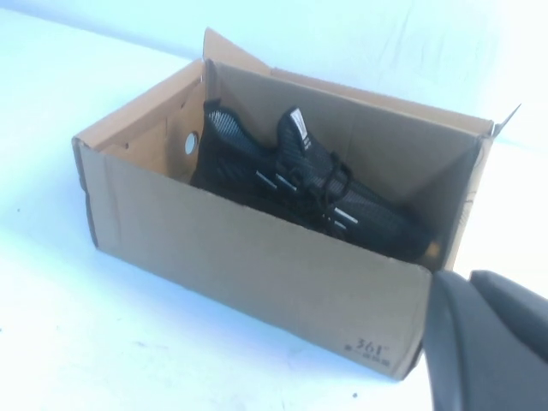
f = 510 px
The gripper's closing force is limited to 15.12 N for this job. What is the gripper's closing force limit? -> 15.12 N
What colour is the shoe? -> Black
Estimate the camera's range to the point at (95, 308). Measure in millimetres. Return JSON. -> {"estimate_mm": 456}
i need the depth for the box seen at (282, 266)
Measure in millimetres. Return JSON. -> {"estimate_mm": 389}
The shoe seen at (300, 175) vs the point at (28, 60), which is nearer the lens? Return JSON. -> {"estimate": "shoe seen at (300, 175)"}
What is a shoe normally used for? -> It is worn on the foot to protect it and make walking comfortable.
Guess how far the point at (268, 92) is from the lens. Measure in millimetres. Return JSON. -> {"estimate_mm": 568}
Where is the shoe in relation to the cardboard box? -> Inside the box
